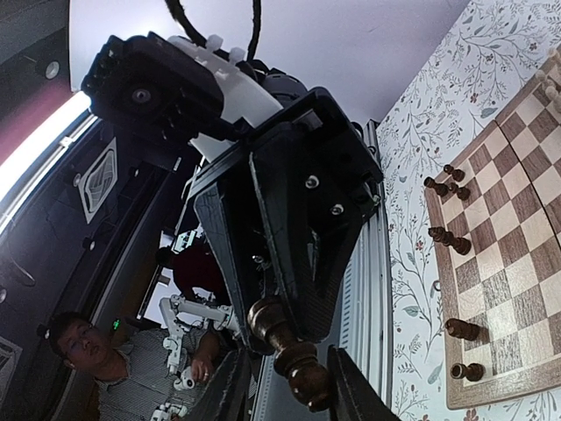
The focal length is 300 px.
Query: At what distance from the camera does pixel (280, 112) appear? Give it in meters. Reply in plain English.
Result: That's 0.141 m.
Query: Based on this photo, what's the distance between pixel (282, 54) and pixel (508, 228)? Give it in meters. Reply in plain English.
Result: Close to 0.618 m.
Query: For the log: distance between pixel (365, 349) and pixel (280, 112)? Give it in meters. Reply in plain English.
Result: They're about 0.392 m apart.
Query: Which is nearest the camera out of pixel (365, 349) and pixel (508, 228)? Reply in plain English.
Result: pixel (508, 228)
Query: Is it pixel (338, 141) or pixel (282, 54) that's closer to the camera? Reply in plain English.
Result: Closer: pixel (338, 141)
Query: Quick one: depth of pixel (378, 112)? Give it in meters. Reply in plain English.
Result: It's about 0.728 m away.
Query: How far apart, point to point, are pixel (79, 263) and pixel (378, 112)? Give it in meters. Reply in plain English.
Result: It comes to 4.428 m.
